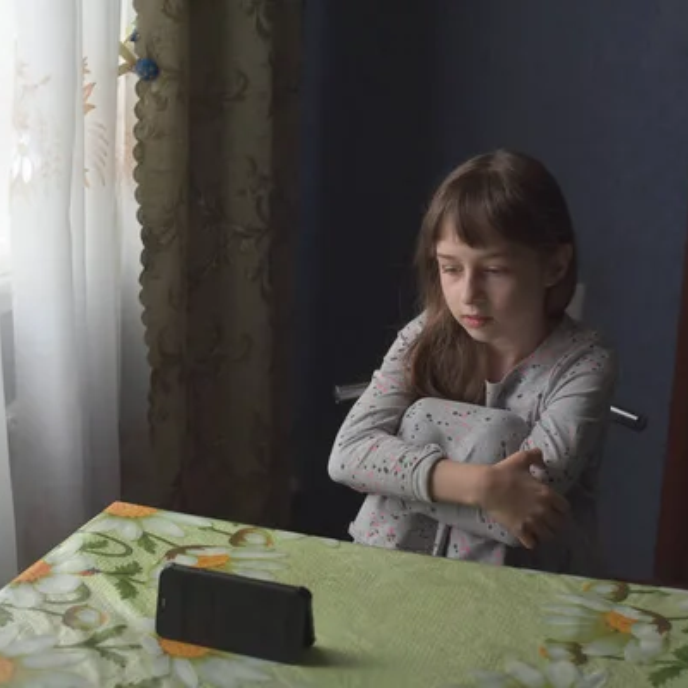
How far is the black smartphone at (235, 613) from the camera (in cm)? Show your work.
Opposite edges: (156, 599), (314, 629)
Physical size across the line of sight ~ 13.7 cm
Apparent size = sqrt((314 - 156)**2 + (629 - 599)**2) = 161 px
Focal length ~ 1280 px
Depth = focal length * physical size / apparent size = 1280 * 13.7 / 161 = 108.9 cm
